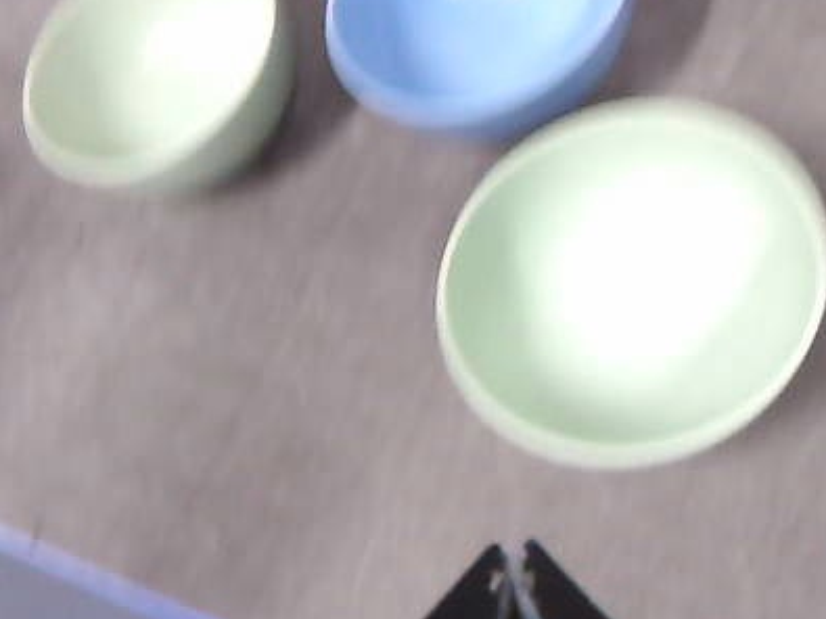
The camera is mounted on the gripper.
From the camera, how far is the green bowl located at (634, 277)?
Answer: 383mm
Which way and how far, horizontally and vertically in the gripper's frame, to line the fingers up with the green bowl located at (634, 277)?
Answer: right: 50mm, down: 25mm
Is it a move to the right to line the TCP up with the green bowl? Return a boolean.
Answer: true
